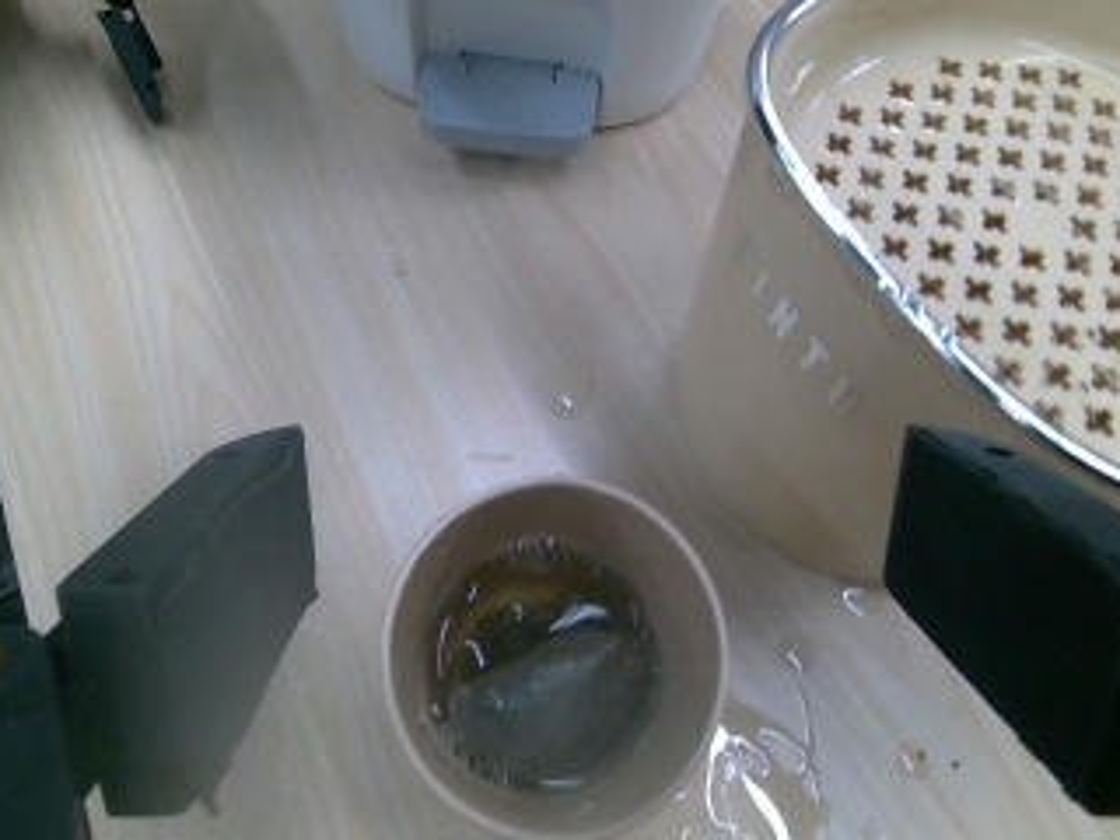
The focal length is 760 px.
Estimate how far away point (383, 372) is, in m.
0.273
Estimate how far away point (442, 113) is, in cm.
28.5
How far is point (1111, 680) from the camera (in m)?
0.066
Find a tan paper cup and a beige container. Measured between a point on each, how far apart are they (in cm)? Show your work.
Tan paper cup: at (593, 516), depth ~ 18.4 cm
Beige container: at (992, 267), depth ~ 18.0 cm
Offset in the image plane ~ 11.2 cm
Depth offset = 18.4 - 18.0 = 0.4 cm
Distance = sqrt(offset in the image plane**2 + depth offset**2) = sqrt(11.2**2 + 0.4**2) = 11.2 cm
